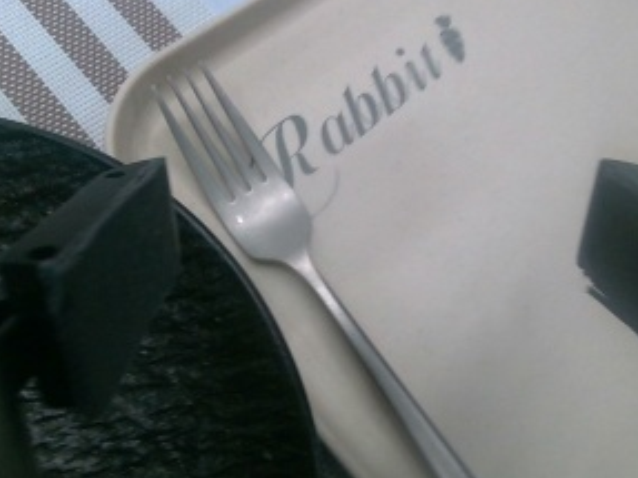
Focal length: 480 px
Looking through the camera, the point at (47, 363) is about 6.6 cm away.
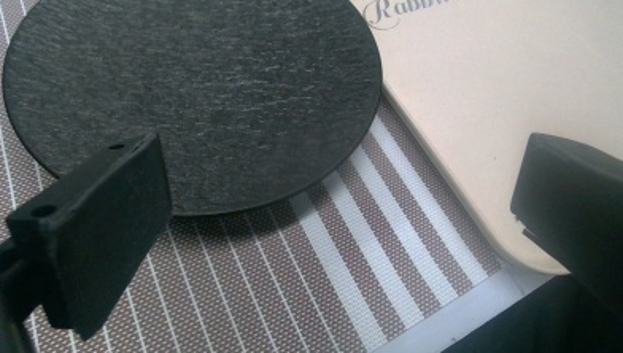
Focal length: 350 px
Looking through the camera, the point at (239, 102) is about 20.0 cm away.
